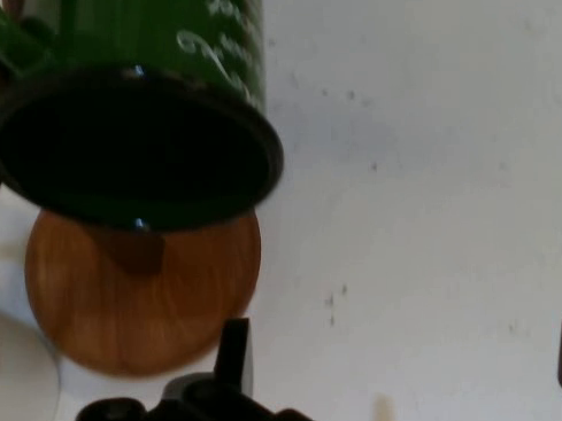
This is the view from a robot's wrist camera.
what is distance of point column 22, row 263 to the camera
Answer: Approximately 447 mm.
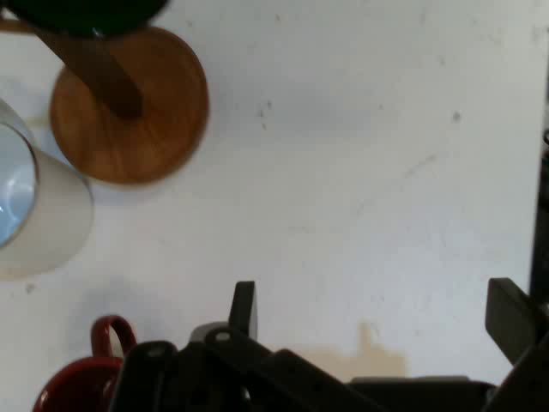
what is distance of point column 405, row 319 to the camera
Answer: Approximately 408 mm.
